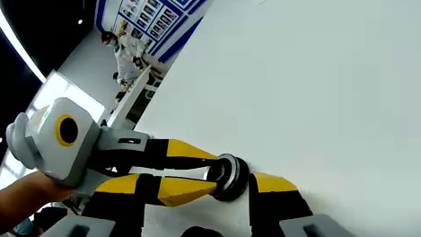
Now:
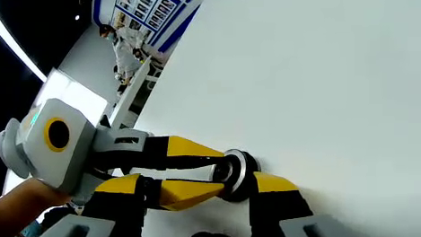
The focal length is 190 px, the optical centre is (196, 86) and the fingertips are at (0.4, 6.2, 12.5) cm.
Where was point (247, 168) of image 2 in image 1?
[238, 170]
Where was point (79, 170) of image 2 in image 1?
[83, 165]
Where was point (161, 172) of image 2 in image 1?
[159, 171]
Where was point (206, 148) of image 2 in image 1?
[201, 151]
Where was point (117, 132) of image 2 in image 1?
[120, 133]
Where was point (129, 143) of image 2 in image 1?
[132, 143]
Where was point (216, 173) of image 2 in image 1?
[210, 174]
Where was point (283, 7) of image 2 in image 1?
[278, 27]
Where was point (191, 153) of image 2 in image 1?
[188, 154]
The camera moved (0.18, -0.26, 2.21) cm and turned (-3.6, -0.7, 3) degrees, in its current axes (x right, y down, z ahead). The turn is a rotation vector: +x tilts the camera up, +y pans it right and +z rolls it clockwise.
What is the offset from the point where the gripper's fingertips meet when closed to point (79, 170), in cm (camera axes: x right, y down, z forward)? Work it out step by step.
In image 1: (83, 165)
Lens distortion: too large to triangulate
Depth ≈ 13.8 cm
Right of the camera ≈ -10.7 cm
Down from the camera ≈ 7.6 cm
Offset = (right, down, depth) - fingertips = (-10.7, 7.6, 13.8) - (0.4, 6.2, 12.5) = (-11.1, 1.4, 1.3) cm
Between the fingers? no
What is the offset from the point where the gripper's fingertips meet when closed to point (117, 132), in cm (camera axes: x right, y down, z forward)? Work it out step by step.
In image 1: (120, 133)
Lens distortion: too large to triangulate
Depth ≈ 17.2 cm
Right of the camera ≈ -7.8 cm
Down from the camera ≈ 4.5 cm
Offset = (right, down, depth) - fingertips = (-7.8, 4.5, 17.2) - (0.4, 6.2, 12.5) = (-8.2, -1.7, 4.7) cm
Between the fingers? no
